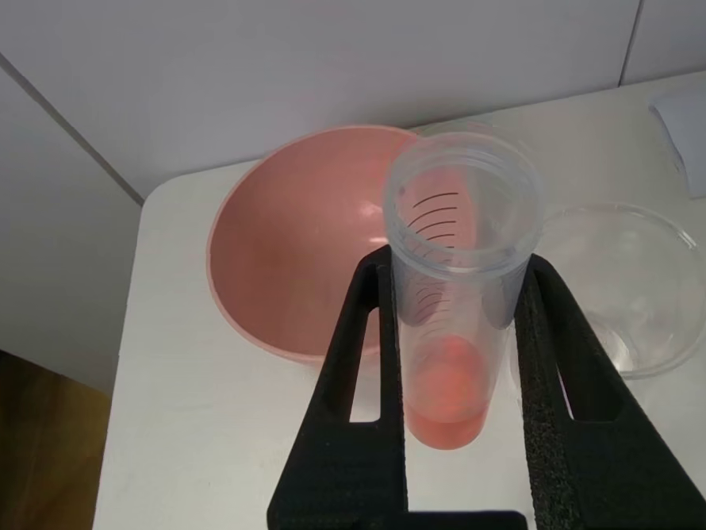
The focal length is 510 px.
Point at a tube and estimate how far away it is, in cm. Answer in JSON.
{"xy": [449, 332], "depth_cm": 11.6}
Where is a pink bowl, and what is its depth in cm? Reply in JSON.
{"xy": [282, 237], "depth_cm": 33.0}
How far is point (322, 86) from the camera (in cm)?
35.8
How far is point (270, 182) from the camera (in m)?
0.313
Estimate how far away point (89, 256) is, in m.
0.506
